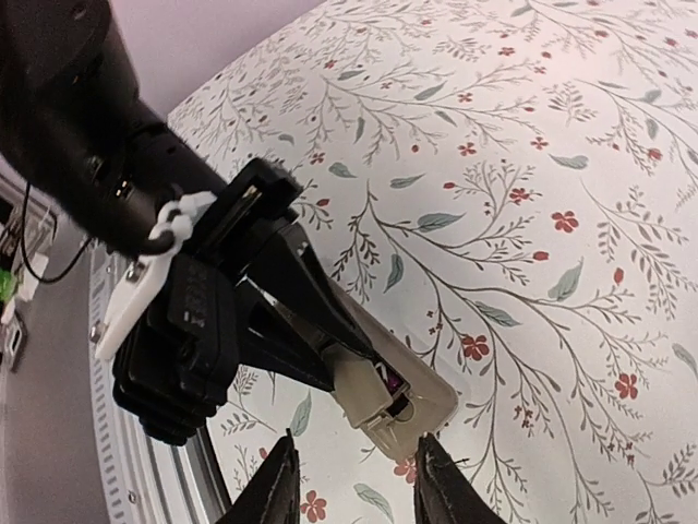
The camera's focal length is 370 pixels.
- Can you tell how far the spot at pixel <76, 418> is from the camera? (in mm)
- approx. 305 millimeters
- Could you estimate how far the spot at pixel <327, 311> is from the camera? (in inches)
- approx. 6.4 inches
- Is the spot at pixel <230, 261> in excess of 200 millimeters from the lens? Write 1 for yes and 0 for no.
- 0
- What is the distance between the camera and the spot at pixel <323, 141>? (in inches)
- approx. 13.1 inches
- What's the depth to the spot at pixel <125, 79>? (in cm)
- approx. 11.1 centimeters
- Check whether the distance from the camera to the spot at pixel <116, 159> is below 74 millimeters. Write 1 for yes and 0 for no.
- 0
